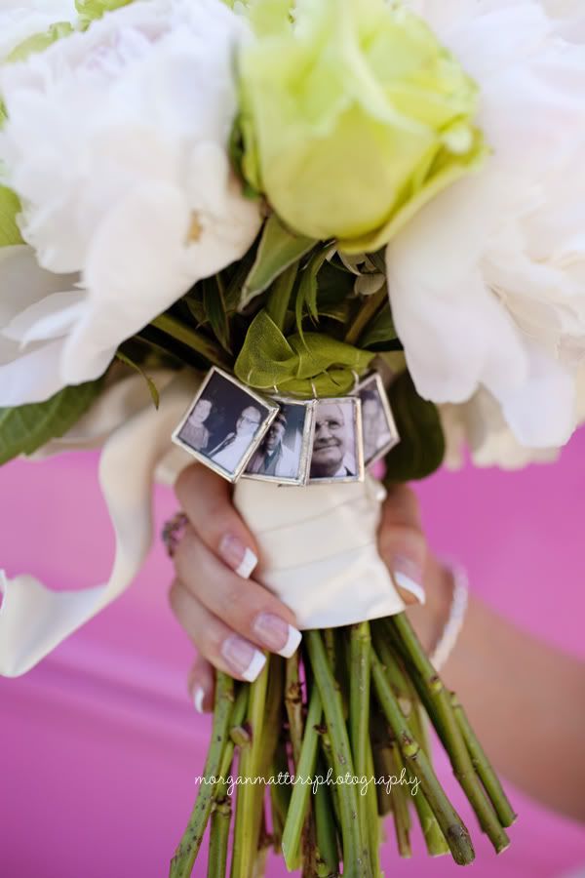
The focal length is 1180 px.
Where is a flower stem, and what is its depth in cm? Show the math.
Pixel: (359, 709)
Edges: (359, 623), (365, 854)
Size in pixels = sqrt((365 - 359)^2 + (854 - 623)^2) = 231 px
Physical size ≈ 7.3 cm
Depth = focal length * physical size / size in pixels = 1180 * 7.3 / 231 = 37.3 cm
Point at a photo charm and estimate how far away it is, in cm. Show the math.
Pixel: (224, 424)
Edges: (211, 468), (238, 381)
Size in pixels = sqrt((238 - 211)^2 + (468 - 381)^2) = 91 px
Physical size ≈ 2.8 cm
Depth = focal length * physical size / size in pixels = 1180 * 2.8 / 91 = 36.3 cm
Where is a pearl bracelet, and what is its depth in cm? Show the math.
Pixel: (452, 618)
Edges: (438, 670), (462, 568)
Size in pixels = sqrt((462 - 438)^2 + (670 - 568)^2) = 105 px
Physical size ≈ 4.1 cm
Depth = focal length * physical size / size in pixels = 1180 * 4.1 / 105 = 46.1 cm
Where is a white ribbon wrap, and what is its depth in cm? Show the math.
Pixel: (322, 550)
Edges: (252, 480), (378, 617)
Size in pixels = sqrt((378 - 252)^2 + (617 - 480)^2) = 186 px
Physical size ≈ 6.2 cm
Depth = focal length * physical size / size in pixels = 1180 * 6.2 / 186 = 39.3 cm
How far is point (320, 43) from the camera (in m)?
0.282
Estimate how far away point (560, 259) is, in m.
0.320
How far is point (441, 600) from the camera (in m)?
0.477
